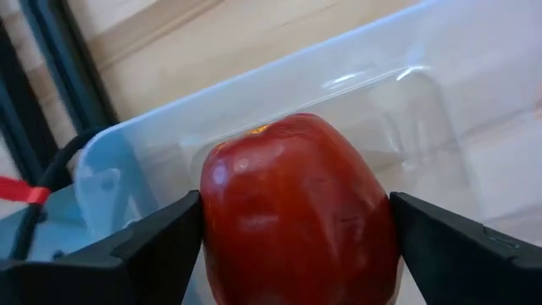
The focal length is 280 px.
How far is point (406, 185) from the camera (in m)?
0.178
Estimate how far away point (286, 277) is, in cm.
8.1
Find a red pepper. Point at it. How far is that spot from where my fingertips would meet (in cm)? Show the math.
Where the fingertips would meet: pixel (298, 203), depth ~ 11.0 cm
Red pepper: pixel (301, 244), depth ~ 8.2 cm
Forward = object depth - fingertip depth = 8.2 - 11.0 = -2.8 cm
Right of the fingertips ~ -0.2 cm
Down from the fingertips ~ 0.8 cm
Distance = sqrt(forward**2 + right**2 + down**2) = sqrt((-2.8)**2 + (-0.2)**2 + 0.8**2) = 2.9 cm
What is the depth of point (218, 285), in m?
0.091
